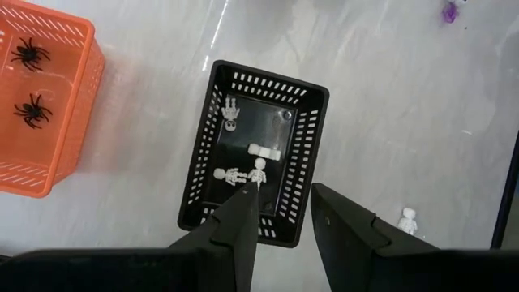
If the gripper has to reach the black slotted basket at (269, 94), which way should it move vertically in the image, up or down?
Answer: up
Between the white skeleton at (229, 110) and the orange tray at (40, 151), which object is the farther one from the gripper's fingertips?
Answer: orange tray
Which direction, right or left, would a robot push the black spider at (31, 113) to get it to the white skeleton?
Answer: right
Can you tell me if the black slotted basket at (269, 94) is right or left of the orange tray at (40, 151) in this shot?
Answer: right
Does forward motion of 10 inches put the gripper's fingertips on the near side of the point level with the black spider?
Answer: no
